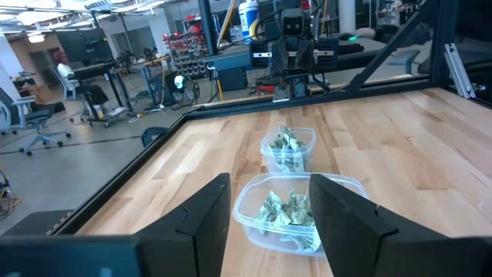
Determine whether the larger container near column 269, row 242 is within 30 centimetres of the end-effector fingertips. Reply YES or NO.
YES
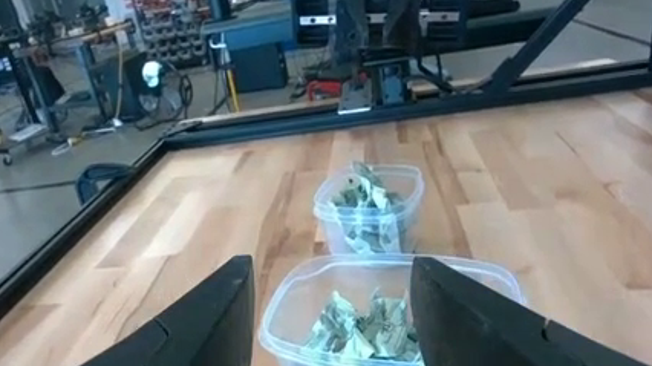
Determine whether the larger container near column 317, row 281 is within 9 centimetres of the end-effector fingertips. Reply YES or NO.
NO
